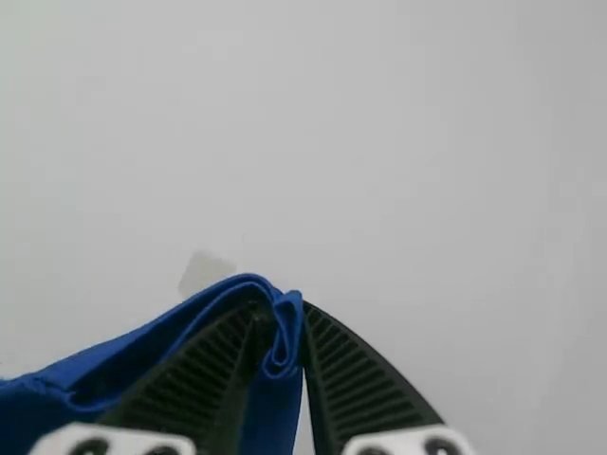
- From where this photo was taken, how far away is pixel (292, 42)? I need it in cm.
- 42.0 centimetres
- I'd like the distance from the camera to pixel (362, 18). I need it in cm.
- 42.4 centimetres
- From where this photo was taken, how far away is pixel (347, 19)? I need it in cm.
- 42.4 centimetres
